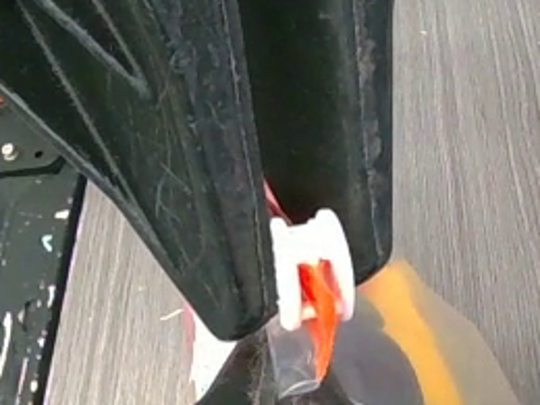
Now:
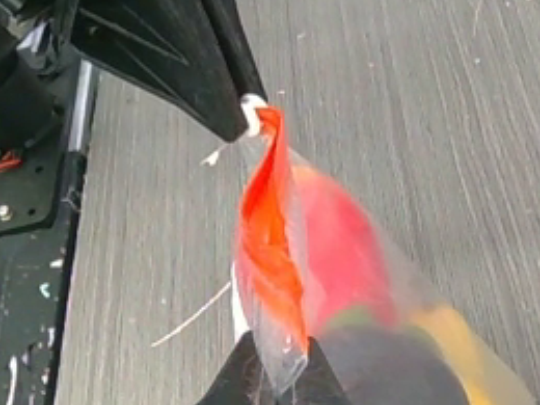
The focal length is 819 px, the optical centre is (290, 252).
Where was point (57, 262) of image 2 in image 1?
[62, 213]
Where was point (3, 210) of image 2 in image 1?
[7, 149]
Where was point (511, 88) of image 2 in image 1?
out of view
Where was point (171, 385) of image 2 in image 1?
[179, 366]
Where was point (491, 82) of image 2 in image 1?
out of view
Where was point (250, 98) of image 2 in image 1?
hidden
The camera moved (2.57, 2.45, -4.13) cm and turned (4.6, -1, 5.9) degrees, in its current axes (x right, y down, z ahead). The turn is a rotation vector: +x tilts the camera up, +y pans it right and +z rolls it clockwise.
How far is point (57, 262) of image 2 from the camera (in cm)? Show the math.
In image 1: (62, 213)
Lens distortion: small
Corrected for the turn = (62, 213) rotated by (-4.6, 1, -5.9) degrees = (78, 302)
Disparity in y = 302 - 262 = 40 px
Pixels from centre = 302 - 252 = 50 px
Depth = (focal length * move down - pixels from centre * move ahead) / disparity = (819 * 2.45 - 50 * (-4.13)) / 40 = (2006.55 - (-206.5)) / 40 = 2213.05 / 40 = 55.3 cm
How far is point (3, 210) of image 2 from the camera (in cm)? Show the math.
In image 1: (7, 149)
Lens distortion: small
Corrected for the turn = (7, 149) rotated by (-4.6, 1, -5.9) degrees = (19, 244)
Disparity in y = 244 - 210 = 34 px
Pixels from centre = 244 - 252 = -8 px
Depth = (focal length * move down - pixels from centre * move ahead) / disparity = (819 * 2.45 - (-8) * (-4.13)) / 34 = (2006.55 - 33.04) / 34 = 1973.51 / 34 = 58.0 cm
